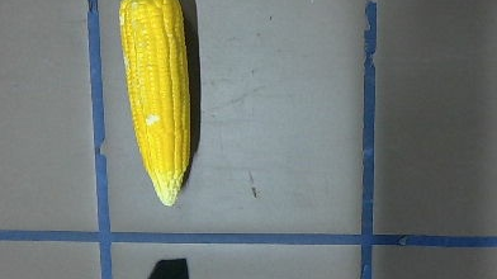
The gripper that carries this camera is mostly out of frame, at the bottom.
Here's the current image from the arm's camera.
Relative move from jaws to the corn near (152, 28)?
Left 14.4 cm, up 4.9 cm, forward 31.3 cm
